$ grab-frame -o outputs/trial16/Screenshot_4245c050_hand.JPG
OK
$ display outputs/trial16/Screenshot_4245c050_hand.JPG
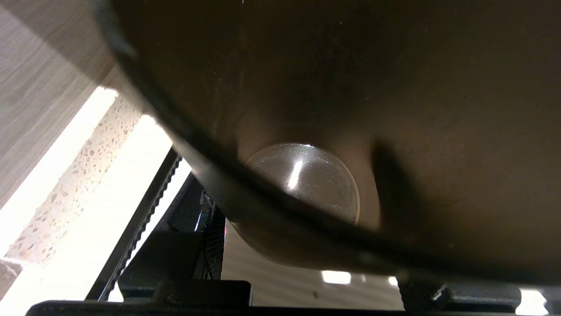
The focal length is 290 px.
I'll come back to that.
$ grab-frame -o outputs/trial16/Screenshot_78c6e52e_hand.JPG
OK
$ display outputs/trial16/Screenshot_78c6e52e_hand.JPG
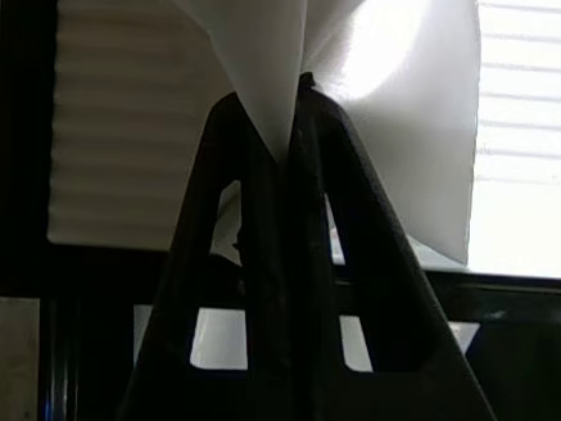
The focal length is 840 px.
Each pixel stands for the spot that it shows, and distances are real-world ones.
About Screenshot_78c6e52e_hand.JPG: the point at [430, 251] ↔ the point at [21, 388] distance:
0.128 m
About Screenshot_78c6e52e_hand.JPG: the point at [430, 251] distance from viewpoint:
0.153 m
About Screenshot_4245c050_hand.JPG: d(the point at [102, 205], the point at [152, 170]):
0.047 m
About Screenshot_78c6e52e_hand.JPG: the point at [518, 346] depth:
0.252 m
